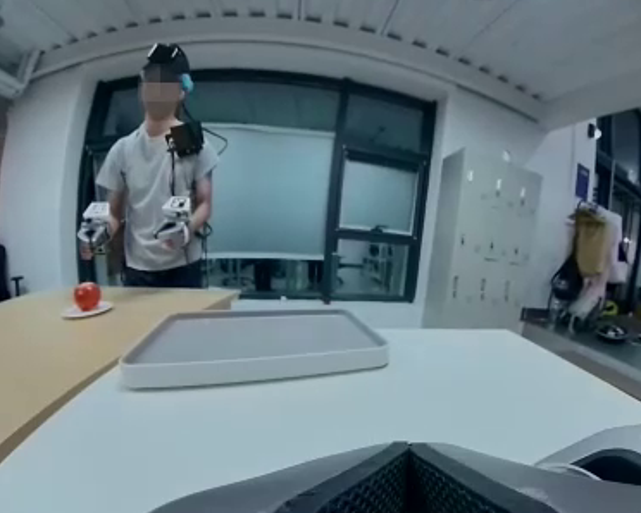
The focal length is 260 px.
Which is the more faraway one, the spot at pixel (493, 159) or the spot at pixel (273, 429)?
The spot at pixel (493, 159)
Please tell me the depth of the spot at pixel (459, 257) as seen from the camera.
1.9 metres
How far into the scene is the spot at pixel (395, 185), counting from the camera?
2.6 metres
Guess how far the spot at pixel (548, 160) is from the lens.
2.3 metres
